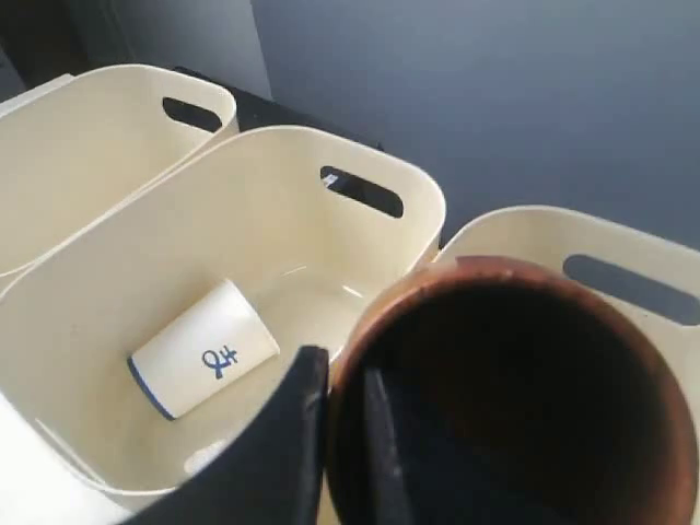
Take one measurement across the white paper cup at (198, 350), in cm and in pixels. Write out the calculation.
True size ≈ 5.8 cm
Edge pixels: (177, 318), (222, 386)
Size in the image = √((222 - 177)² + (386 - 318)²) = 82 px
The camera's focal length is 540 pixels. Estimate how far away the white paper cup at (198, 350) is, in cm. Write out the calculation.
Distance from the camera = focal length × true size / size in the image = 540 × 5.8 / 82 = 38.2 cm
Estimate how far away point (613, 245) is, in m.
0.300
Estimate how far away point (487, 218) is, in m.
0.310
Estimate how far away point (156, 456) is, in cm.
36.0
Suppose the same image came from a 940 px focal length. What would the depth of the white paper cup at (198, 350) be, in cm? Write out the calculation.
Distance from the camera = focal length × true size / size in the image = 940 × 5.8 / 82 = 66.5 cm
